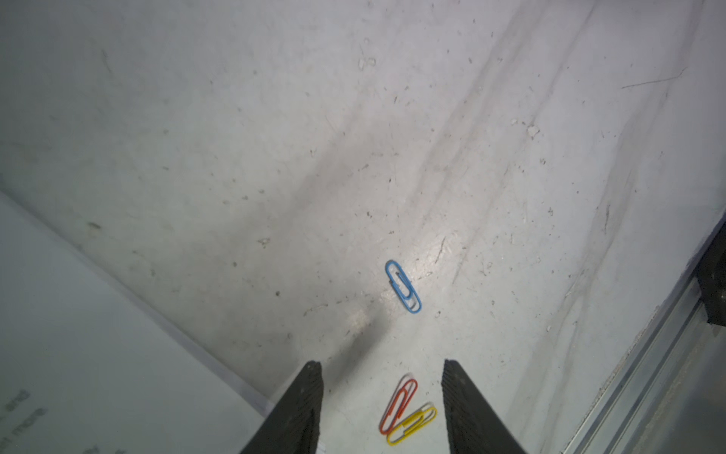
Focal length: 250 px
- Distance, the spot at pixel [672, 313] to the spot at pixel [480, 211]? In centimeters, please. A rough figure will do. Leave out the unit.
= 24
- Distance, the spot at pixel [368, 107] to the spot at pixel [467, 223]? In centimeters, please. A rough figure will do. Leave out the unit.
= 7
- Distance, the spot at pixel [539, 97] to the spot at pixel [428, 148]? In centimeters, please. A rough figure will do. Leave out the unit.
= 8
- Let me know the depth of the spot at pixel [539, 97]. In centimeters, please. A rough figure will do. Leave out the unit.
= 15
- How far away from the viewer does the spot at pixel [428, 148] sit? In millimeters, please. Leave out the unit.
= 124
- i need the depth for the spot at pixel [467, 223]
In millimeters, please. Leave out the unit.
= 135
